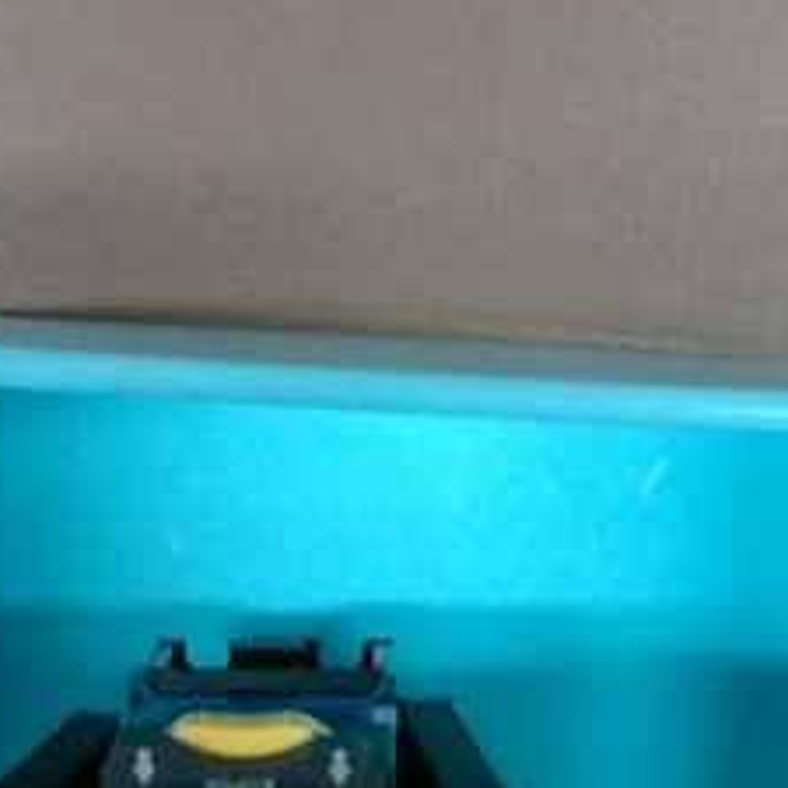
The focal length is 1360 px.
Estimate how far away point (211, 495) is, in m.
0.181
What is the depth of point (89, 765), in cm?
14.2
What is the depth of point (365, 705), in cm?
13.8
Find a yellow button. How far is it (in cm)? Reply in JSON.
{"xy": [264, 733], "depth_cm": 12.9}
